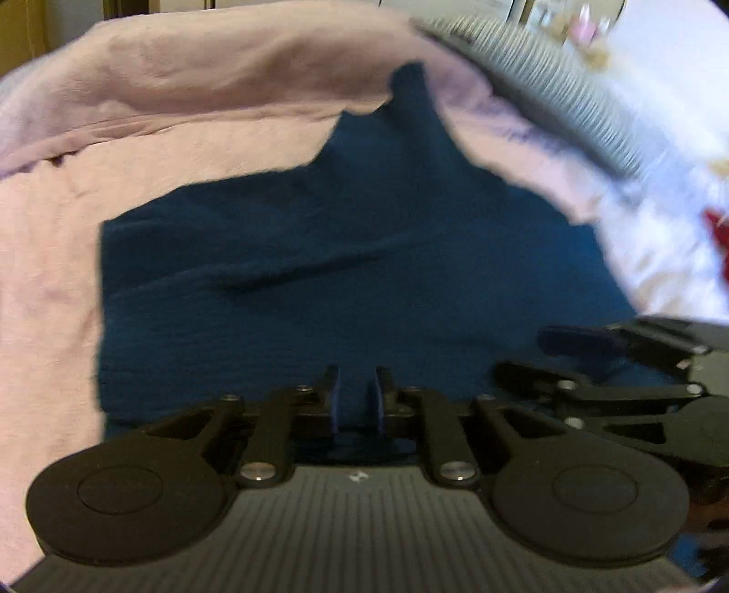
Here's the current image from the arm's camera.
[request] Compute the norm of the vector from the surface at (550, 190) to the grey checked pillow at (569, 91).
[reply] ~0.155 meters
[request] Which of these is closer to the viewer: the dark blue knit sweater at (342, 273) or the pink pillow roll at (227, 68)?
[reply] the dark blue knit sweater
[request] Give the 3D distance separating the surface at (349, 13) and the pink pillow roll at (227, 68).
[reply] ~0.190 meters
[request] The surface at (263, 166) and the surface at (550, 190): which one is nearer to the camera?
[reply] the surface at (263, 166)
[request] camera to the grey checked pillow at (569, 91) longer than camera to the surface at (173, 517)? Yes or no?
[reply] yes
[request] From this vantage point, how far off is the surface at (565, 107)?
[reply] ~0.332 meters
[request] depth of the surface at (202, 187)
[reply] ~0.230 meters
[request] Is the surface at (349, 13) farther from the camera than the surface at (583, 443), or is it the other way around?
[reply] the surface at (349, 13)
